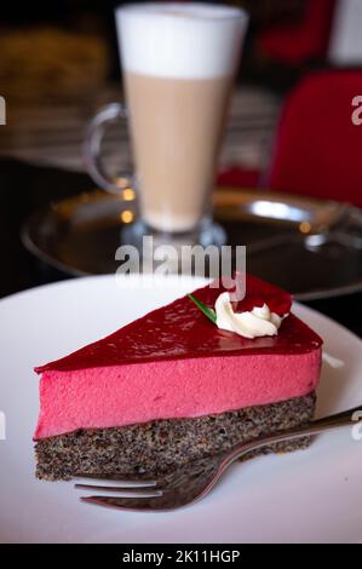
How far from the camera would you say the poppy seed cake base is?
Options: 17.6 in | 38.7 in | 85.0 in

17.6 in

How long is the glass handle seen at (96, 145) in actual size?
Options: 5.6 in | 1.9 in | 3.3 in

1.9 in

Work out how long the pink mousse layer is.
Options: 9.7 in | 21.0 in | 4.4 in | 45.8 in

4.4 in

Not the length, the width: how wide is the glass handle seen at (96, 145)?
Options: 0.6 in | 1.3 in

1.3 in

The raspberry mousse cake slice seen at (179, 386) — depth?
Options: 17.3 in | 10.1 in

17.3 in

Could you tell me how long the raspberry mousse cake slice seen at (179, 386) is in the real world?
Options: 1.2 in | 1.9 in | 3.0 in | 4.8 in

4.8 in

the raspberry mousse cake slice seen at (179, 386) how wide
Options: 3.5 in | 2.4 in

2.4 in

